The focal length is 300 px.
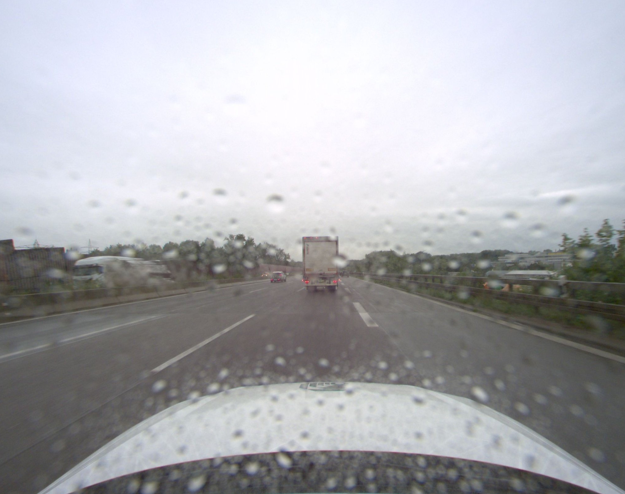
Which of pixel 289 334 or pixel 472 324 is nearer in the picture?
pixel 289 334

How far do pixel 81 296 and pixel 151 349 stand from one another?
10253 mm

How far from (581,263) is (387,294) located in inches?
368

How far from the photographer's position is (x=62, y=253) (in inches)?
1446

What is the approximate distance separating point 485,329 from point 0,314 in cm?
1480

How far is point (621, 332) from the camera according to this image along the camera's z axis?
578 centimetres

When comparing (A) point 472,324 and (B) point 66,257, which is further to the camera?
(B) point 66,257

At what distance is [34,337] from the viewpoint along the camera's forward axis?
24.4 ft

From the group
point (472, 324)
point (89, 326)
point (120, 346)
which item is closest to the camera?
point (120, 346)

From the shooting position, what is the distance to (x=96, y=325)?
29.4ft

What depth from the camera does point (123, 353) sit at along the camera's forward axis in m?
5.70

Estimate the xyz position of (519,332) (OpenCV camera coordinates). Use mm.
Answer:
(4942, 2017, 6861)

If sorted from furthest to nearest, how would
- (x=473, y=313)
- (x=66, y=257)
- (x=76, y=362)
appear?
(x=66, y=257), (x=473, y=313), (x=76, y=362)

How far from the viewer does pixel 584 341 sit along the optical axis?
5809 mm

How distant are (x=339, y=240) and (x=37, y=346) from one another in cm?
1636

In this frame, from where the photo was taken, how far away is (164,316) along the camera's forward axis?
10335 millimetres

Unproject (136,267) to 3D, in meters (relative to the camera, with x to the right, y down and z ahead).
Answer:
(-20.62, 2.48, 35.79)

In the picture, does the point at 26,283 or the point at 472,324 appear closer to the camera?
the point at 472,324

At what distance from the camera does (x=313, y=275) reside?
20.6 m

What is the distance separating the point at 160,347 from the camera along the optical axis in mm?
6088

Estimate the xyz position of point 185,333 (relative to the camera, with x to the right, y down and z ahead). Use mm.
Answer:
(-3166, 2147, 7456)

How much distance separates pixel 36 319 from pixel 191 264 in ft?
201

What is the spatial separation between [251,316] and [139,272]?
32018 mm
